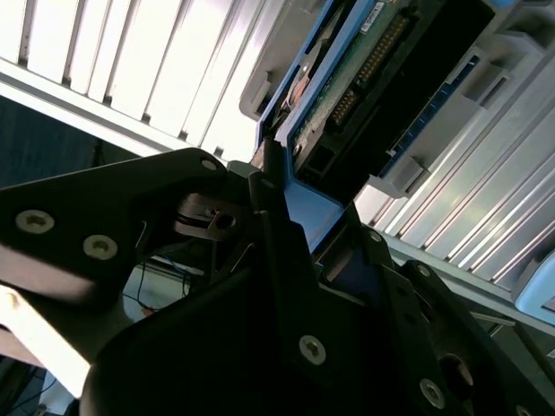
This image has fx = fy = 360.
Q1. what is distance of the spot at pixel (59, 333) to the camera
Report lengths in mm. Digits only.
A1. 65

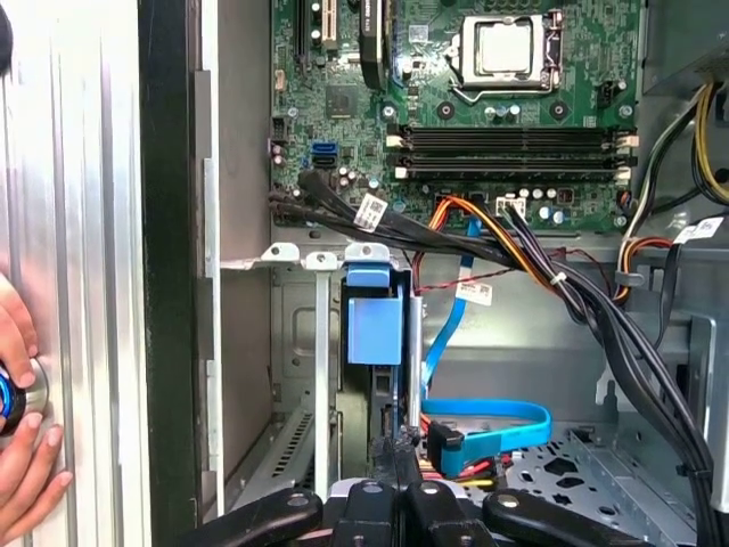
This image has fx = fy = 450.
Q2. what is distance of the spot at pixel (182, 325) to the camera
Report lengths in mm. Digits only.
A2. 166

